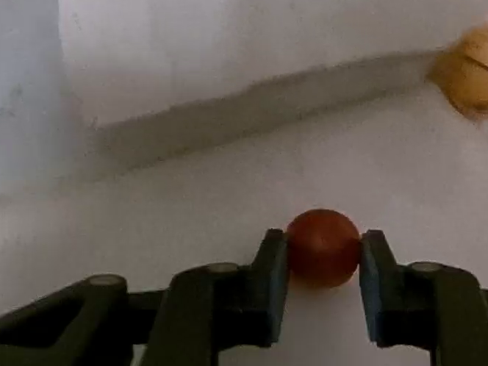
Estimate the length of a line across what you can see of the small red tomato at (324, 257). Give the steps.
True size ~ 2.4 cm
Edge pixels: (322, 208), (326, 289)
Apparent size = sqrt((326 - 322)**2 + (289 - 208)**2) = 81 px
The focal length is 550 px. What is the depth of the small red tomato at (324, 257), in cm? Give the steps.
Distance from the camera = focal length * true size / apparent size = 550 * 2.4 / 81 = 16.3 cm
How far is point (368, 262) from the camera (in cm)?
13.1
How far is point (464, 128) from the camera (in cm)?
27.8
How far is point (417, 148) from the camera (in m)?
0.251
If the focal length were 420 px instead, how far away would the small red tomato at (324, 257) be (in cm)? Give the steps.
Distance from the camera = focal length * true size / apparent size = 420 * 2.4 / 81 = 12.4 cm
